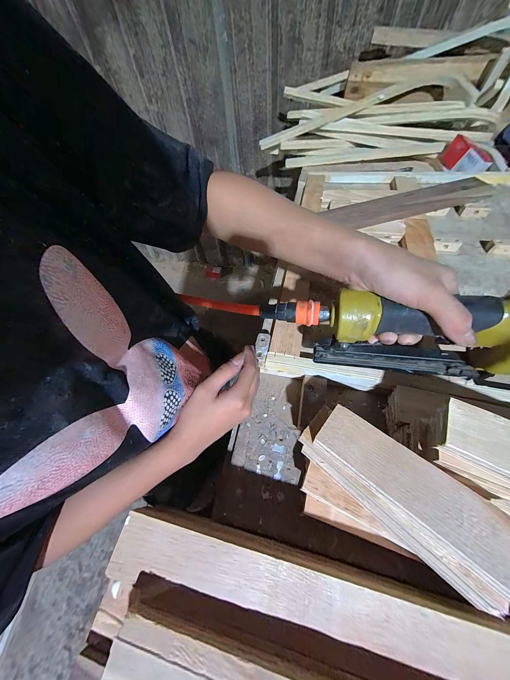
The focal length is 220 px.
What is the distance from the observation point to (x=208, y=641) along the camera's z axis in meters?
0.171

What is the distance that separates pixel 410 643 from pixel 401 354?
0.250 meters

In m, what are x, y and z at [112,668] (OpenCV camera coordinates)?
(-0.107, 0.246, 0.162)

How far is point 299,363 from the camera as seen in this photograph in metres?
0.330

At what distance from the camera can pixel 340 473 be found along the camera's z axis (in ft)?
0.759

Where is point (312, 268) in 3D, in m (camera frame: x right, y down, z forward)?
(0.059, -0.074, 0.223)

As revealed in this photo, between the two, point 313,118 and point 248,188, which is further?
point 313,118

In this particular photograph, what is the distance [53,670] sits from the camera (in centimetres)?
68.3

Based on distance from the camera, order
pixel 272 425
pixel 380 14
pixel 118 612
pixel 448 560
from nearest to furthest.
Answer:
1. pixel 448 560
2. pixel 118 612
3. pixel 272 425
4. pixel 380 14

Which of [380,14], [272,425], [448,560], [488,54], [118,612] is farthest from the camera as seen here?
[380,14]

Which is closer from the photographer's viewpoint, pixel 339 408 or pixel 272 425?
pixel 339 408

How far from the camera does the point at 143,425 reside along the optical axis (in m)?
0.202

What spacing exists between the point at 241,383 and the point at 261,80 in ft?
4.251

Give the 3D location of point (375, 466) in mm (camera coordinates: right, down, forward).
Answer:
(116, 122, 209)

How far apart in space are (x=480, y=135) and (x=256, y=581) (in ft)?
3.858

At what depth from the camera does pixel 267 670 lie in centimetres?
16.1

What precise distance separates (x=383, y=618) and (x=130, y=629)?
20.9 cm

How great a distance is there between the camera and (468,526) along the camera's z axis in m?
0.177

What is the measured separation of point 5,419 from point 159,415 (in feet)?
0.352

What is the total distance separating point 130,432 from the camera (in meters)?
0.191

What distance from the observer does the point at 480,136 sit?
65.8cm

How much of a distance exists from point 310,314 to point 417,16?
3.925ft

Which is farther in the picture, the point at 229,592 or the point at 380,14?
the point at 380,14
